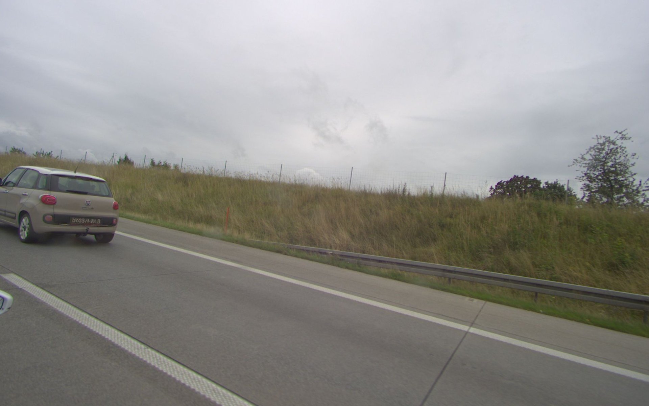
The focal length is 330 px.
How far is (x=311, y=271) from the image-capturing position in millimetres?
8445

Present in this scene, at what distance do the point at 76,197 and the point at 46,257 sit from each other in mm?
1176

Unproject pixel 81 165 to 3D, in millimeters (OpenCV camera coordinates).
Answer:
(-24864, -4599, 33991)

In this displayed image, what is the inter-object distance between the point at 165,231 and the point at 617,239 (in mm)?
15950

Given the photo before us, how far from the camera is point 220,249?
10142 mm

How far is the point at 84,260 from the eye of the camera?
6.32 m

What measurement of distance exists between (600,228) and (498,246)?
12.0 feet

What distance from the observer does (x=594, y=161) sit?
1316 inches

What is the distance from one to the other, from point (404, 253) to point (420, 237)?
1.50 m

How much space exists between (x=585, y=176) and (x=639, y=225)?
26139 millimetres

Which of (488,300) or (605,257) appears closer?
(488,300)

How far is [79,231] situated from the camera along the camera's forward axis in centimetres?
587

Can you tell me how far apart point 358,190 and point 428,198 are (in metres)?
4.32

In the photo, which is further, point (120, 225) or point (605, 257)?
point (605, 257)

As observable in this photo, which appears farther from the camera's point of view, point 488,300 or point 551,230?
point 551,230

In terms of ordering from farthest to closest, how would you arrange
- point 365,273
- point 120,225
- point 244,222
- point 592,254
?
point 244,222 > point 592,254 > point 365,273 > point 120,225

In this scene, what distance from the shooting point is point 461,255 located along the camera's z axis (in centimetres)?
1257

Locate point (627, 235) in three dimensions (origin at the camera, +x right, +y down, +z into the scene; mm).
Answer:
(10737, 804, 11873)

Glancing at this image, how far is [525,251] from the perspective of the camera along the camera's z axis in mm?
11933

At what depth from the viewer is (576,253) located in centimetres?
1164

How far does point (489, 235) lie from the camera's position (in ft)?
43.0

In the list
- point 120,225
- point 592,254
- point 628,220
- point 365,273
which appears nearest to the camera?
point 120,225

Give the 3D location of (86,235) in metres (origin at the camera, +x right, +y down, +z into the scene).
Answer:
(-4.62, 0.43, 6.44)
